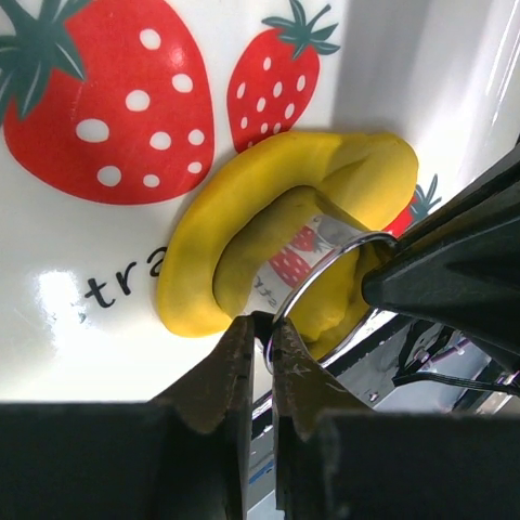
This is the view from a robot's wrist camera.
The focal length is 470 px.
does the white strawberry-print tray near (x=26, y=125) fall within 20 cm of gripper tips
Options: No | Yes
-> Yes
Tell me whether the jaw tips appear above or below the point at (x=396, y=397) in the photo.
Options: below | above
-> above
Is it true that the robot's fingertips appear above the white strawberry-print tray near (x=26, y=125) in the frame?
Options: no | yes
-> no
